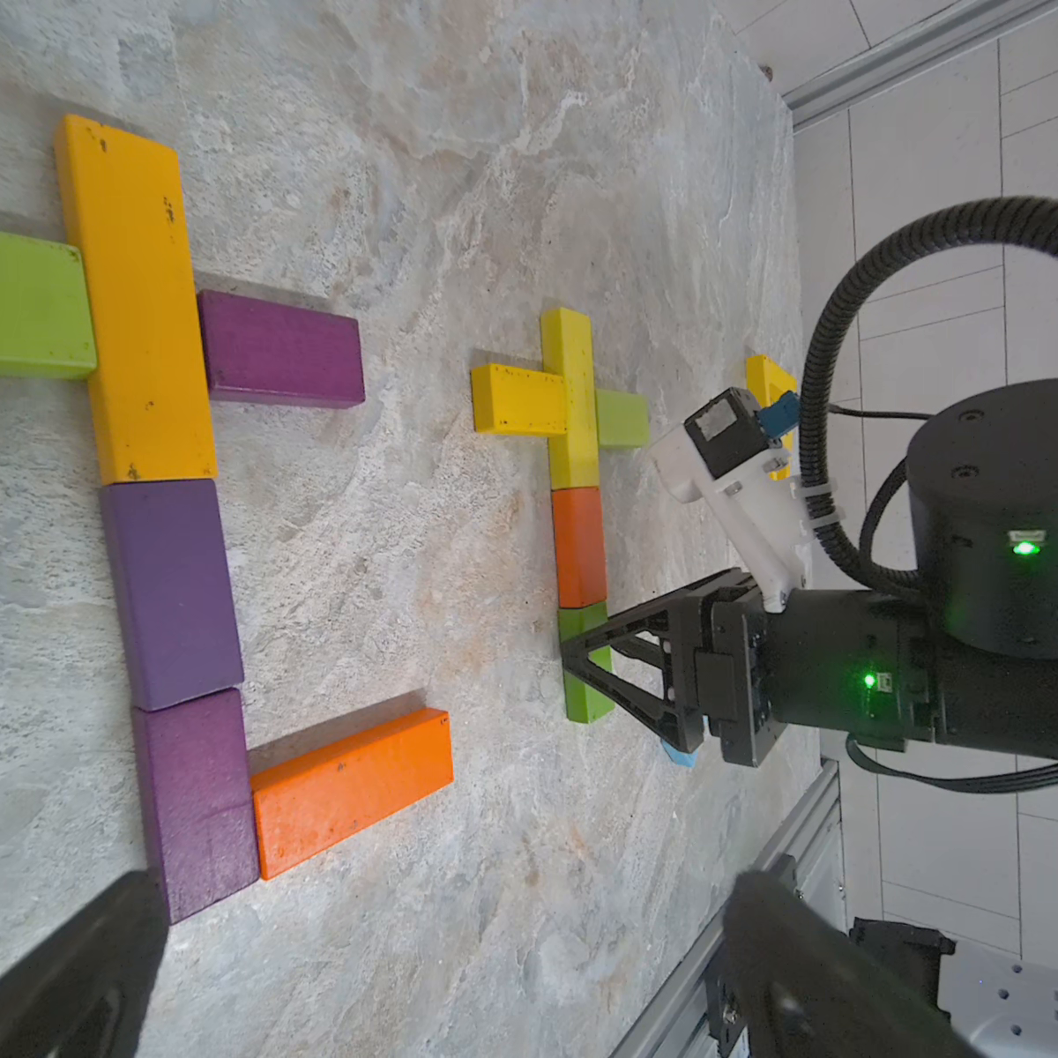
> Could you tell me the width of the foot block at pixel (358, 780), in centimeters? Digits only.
3.3
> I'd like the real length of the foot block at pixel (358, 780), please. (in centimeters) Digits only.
8.2
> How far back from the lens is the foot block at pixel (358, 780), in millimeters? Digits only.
212
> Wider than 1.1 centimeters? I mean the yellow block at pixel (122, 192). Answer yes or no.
yes
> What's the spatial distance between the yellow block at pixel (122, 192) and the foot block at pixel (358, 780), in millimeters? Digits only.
184
